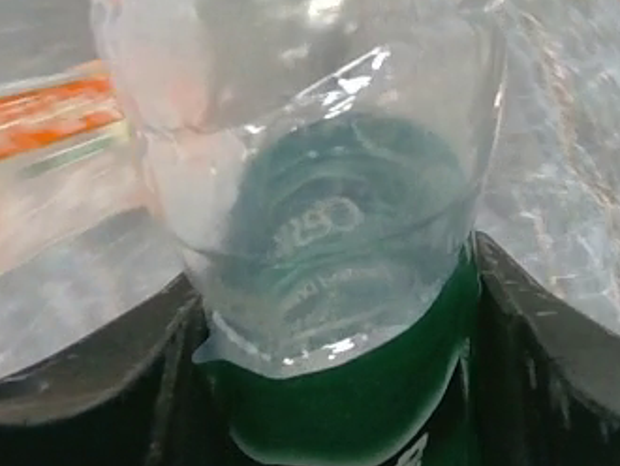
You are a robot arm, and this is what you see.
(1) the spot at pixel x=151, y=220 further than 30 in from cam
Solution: no
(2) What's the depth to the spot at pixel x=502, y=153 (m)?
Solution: Its depth is about 0.295 m.
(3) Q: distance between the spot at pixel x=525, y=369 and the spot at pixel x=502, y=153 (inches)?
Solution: That's roughly 8.5 in.
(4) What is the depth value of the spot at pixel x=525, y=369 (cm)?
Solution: That's 9.0 cm.
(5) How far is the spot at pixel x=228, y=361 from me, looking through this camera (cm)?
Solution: Maybe 10.4 cm.
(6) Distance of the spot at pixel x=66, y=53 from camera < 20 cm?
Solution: no
